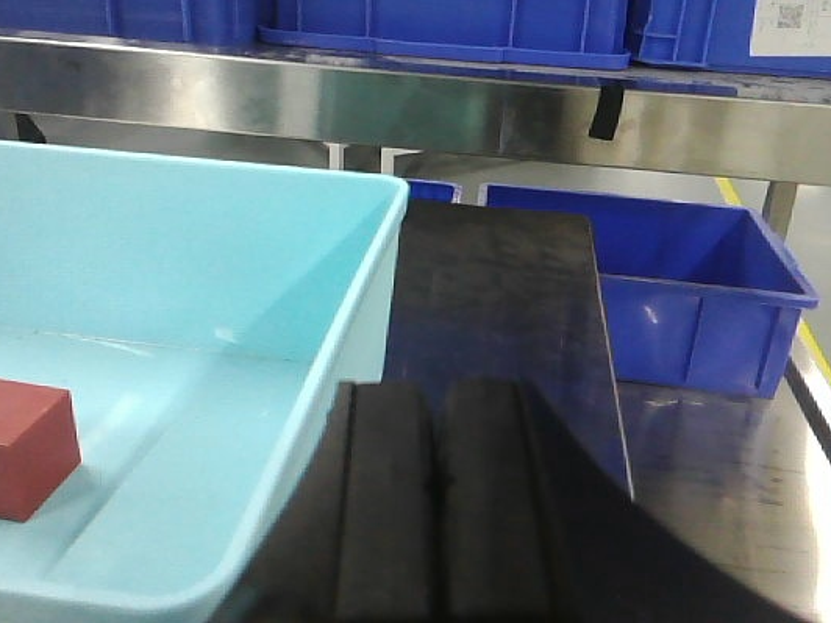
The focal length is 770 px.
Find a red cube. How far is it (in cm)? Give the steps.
Pixel: (3, 450)
Edge pixels: (7, 380), (7, 519)
Size in the image = 519 - 380 = 139 px
True size: about 5.0 cm
Depth = focal length * true size / size in the image = 770 * 5.0 / 139 = 27.7 cm
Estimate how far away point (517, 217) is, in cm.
57.5
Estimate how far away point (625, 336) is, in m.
1.071
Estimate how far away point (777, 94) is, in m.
0.576
